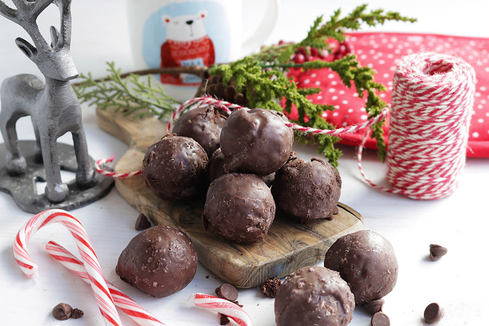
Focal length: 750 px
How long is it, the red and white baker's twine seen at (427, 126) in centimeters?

8.3 centimeters

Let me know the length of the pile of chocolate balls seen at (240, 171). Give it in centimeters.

10.1 centimeters

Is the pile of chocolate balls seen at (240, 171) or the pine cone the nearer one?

the pile of chocolate balls

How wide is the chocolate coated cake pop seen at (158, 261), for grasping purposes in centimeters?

4.0 centimeters

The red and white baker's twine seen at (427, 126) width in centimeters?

4.4 centimeters

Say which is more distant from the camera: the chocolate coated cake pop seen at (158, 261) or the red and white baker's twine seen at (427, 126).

the red and white baker's twine

